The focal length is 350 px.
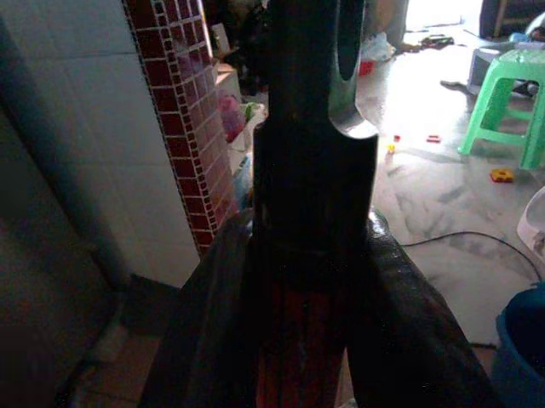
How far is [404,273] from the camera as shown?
0.065 metres

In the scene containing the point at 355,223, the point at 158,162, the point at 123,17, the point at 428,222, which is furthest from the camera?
the point at 428,222

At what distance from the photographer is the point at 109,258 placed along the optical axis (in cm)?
98.8

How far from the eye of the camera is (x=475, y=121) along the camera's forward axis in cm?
144.7

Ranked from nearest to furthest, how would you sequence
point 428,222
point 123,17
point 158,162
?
point 123,17
point 158,162
point 428,222

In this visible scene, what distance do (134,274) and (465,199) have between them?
116.3 centimetres

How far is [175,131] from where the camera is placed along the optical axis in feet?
2.266

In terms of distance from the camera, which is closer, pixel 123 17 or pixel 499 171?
pixel 123 17

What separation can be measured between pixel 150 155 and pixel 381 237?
73.6 cm

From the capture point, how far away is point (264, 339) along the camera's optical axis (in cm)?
8.1

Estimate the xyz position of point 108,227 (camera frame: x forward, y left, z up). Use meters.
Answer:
(0.916, 0.435, -0.064)

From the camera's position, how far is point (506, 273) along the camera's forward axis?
0.981m

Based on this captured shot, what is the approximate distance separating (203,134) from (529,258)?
3.237 feet

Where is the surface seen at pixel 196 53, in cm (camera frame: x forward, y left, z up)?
(69.5, 15.5, 30.1)

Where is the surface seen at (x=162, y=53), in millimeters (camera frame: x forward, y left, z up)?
(607, 195, 263)

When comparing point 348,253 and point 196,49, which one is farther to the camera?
point 196,49

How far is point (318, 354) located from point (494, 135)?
163.8 cm

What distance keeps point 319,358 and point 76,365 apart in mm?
926

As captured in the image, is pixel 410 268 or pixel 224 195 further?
pixel 224 195

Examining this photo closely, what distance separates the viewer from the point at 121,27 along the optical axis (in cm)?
59.4

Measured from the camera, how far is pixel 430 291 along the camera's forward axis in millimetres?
62

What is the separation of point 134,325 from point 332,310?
992 mm

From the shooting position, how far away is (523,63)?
1276mm
